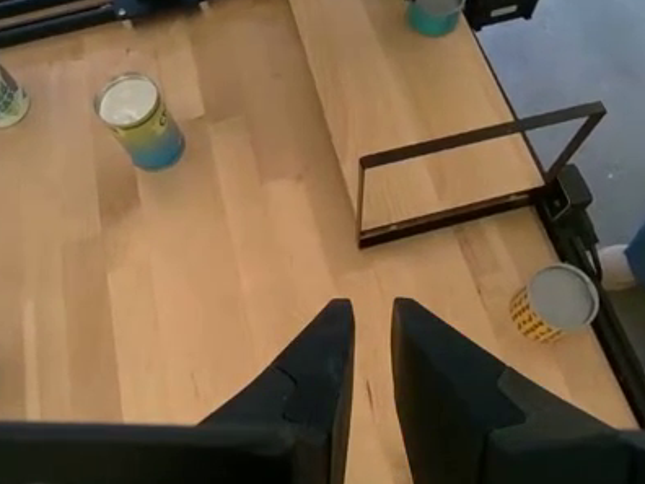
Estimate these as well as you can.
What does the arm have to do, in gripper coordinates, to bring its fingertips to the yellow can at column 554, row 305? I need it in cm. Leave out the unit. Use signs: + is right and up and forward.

20.6, -17.6, 33.4

